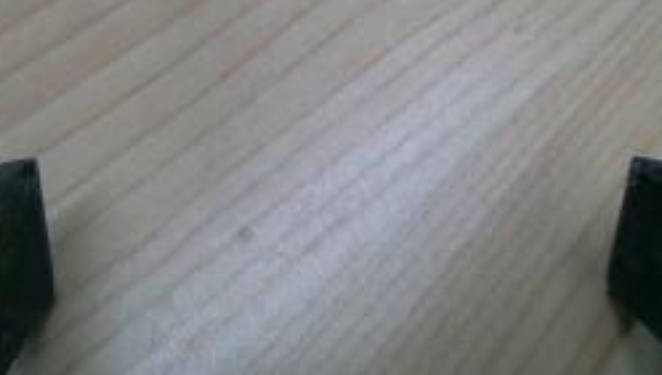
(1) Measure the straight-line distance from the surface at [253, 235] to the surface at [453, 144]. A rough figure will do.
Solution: about 0.04 meters
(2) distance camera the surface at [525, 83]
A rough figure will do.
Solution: about 0.12 meters
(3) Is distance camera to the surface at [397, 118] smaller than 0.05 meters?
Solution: no
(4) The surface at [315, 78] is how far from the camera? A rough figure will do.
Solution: about 0.11 meters
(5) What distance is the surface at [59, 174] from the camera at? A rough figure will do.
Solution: about 0.10 meters
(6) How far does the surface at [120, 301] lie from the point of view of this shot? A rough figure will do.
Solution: about 0.09 meters
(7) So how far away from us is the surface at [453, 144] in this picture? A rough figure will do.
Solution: about 0.11 meters
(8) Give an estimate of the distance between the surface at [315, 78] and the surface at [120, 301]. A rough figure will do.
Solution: about 0.05 meters
